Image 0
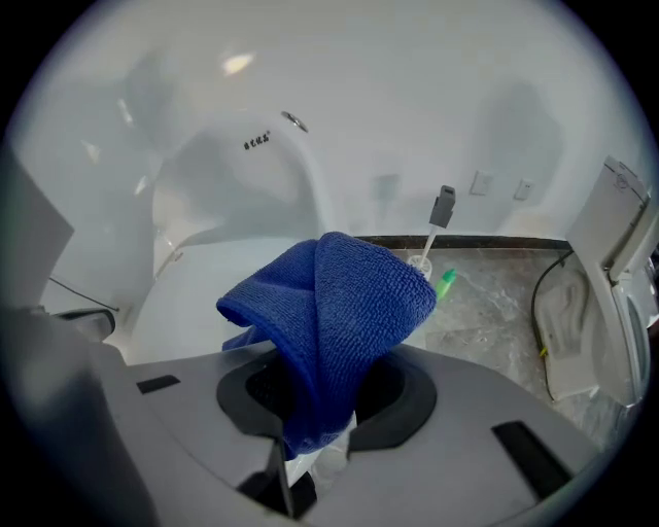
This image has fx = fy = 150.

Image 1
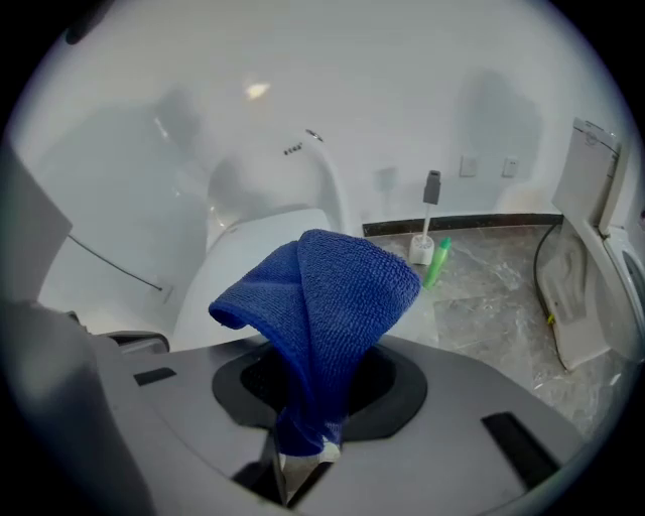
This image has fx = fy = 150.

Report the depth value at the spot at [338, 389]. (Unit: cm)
6.7 cm
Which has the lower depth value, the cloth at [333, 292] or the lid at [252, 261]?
the cloth
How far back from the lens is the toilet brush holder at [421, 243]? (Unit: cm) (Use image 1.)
62.4 cm
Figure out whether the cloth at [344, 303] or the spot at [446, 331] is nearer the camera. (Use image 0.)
the cloth at [344, 303]
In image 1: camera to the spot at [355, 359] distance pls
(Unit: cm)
6.8 cm
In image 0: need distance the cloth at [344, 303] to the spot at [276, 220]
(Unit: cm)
21.3 cm
